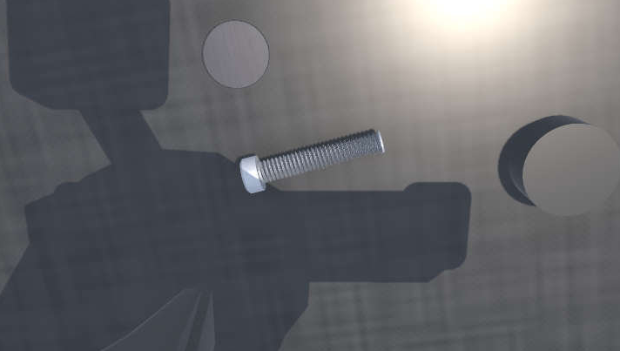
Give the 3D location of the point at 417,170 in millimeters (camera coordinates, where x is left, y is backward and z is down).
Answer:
(-38, -195, -2)

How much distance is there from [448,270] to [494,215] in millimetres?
26

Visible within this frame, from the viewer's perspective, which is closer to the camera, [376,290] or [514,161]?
[514,161]

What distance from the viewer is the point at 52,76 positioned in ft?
0.61

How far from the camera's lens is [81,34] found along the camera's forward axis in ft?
0.60

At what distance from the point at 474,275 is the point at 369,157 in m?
0.06

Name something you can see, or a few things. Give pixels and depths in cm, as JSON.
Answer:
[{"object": "coin", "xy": [236, 54], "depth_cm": 18.2}, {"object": "bolt", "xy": [305, 161], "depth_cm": 18.5}]

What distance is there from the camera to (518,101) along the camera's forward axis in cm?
18.7

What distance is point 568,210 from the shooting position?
184 mm

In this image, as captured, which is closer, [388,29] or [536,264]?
[388,29]

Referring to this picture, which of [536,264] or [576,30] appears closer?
[576,30]

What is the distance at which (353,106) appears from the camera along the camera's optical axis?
0.19m

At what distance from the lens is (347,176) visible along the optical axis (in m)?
0.20

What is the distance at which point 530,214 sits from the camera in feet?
0.65

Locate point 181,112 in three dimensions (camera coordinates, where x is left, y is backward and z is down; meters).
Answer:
(0.045, -0.190, -0.022)

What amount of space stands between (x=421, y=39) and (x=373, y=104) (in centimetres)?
2.6

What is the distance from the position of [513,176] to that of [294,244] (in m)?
0.08

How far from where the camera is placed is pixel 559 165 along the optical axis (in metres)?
0.18
